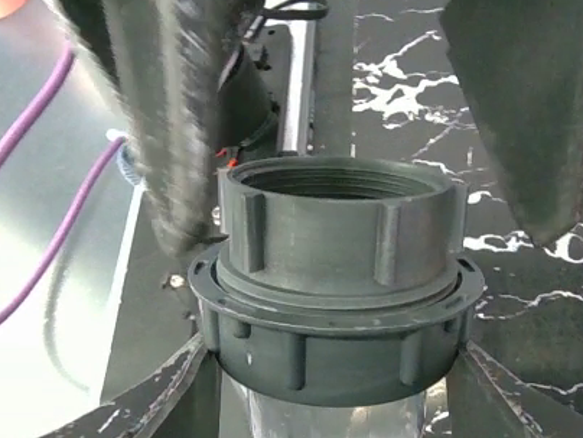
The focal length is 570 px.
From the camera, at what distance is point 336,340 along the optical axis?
10.7 centimetres

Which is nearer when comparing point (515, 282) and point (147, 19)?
point (147, 19)

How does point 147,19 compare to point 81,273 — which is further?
point 81,273

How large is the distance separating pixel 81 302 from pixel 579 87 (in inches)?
14.79

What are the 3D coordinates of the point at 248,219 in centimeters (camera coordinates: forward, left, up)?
(11.2, 0.8, 0.0)

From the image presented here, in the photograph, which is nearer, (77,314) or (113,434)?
(113,434)

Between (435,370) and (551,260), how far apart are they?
236 mm

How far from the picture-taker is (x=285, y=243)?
0.110m

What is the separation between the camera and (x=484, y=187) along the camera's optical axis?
1.176 ft

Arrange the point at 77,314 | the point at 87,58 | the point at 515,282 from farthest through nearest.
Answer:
the point at 77,314 > the point at 515,282 > the point at 87,58

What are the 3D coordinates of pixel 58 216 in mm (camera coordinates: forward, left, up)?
(466, 183, 1)

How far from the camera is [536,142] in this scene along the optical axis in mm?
125

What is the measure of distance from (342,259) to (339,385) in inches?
0.99

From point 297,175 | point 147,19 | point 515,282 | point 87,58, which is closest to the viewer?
point 147,19

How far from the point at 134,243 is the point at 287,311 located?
1.096 ft

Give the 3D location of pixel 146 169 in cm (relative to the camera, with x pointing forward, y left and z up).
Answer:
(8.9, 2.2, 0.7)

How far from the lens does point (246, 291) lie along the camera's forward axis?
0.372 ft

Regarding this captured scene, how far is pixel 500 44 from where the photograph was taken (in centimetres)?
13.7

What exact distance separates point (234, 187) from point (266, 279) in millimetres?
20

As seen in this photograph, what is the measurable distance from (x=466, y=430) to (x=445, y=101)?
12.64 inches

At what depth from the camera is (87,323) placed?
404 millimetres

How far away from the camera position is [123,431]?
0.086 meters

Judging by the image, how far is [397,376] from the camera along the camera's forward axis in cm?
11.1
